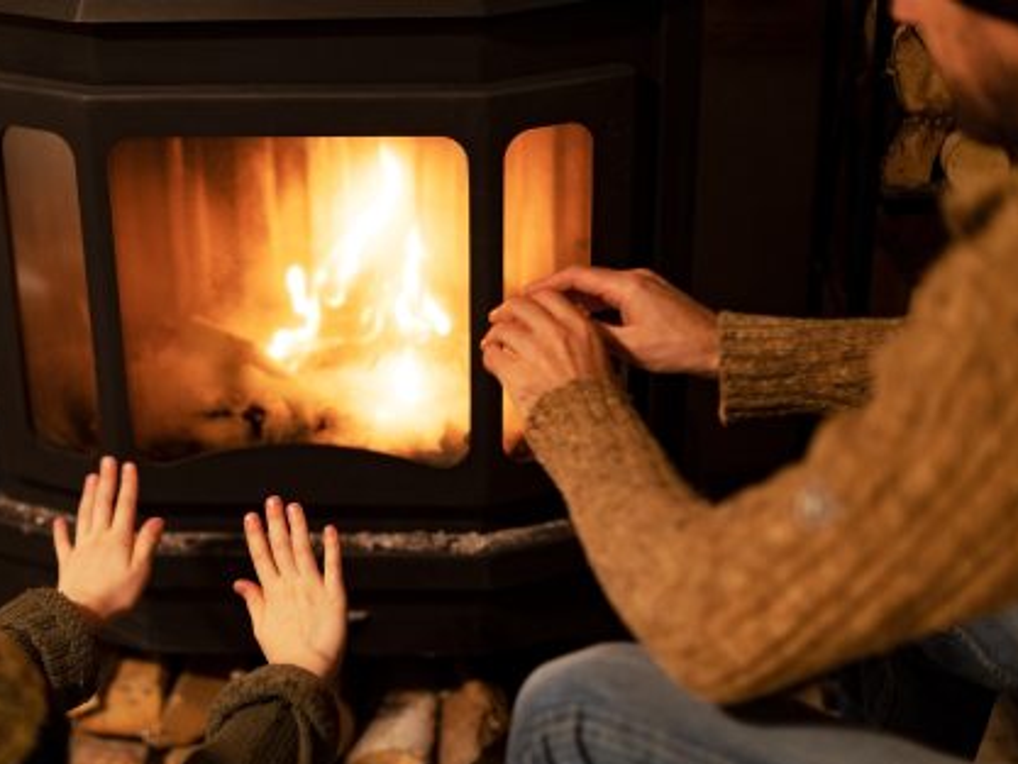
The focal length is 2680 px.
Depth of the child's sleeve @ <54, 640> from the viewer? Reply in plain English.
Its depth is about 7.0 feet.
Out of the brown knit sweater @ <862, 474> and the sweater cuff @ <289, 694>, which one is the farther away? Reply in plain English.
the sweater cuff
What length does the sweater cuff @ <289, 694> have? Reply in plain English.
I'd guess 0.3 feet.
